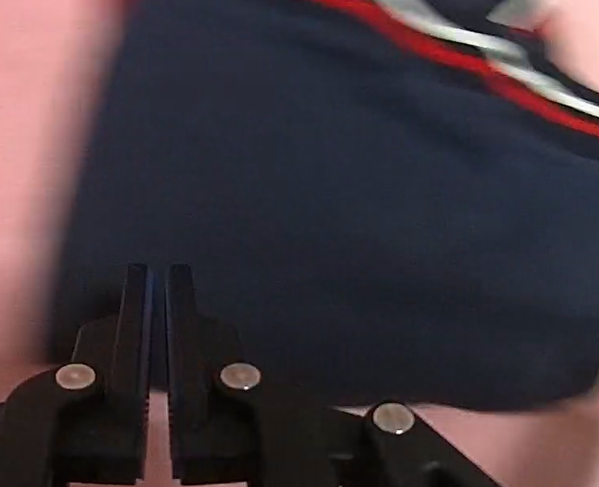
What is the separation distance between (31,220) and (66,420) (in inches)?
5.89

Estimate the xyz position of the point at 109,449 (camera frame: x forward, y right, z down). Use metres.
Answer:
(0.071, -0.028, 0.034)

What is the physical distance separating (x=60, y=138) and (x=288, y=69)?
0.351ft

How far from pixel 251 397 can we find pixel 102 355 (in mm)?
29

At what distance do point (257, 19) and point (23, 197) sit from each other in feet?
0.425

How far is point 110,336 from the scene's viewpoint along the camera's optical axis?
91 mm

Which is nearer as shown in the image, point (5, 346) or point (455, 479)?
point (455, 479)

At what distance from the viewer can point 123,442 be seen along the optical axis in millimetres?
72

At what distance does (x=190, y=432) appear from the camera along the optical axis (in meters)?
0.076

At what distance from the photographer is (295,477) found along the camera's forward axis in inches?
2.61

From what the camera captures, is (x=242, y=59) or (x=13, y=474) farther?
(x=242, y=59)

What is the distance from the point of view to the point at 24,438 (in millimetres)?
62

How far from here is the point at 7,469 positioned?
56 millimetres

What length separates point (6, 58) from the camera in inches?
7.48

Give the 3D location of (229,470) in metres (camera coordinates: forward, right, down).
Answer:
(0.076, -0.009, 0.038)

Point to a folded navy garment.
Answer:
(342, 182)

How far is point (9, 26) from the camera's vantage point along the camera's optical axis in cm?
19.1

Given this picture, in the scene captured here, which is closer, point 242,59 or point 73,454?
point 73,454
